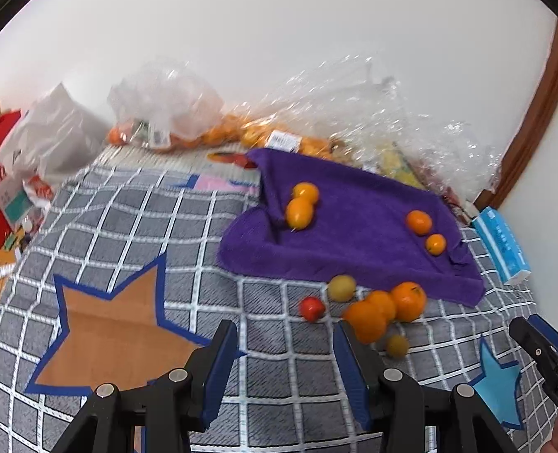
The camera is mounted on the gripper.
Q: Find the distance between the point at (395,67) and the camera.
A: about 16.0 inches
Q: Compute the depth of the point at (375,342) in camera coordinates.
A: about 8.5 inches
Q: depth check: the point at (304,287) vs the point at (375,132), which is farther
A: the point at (375,132)
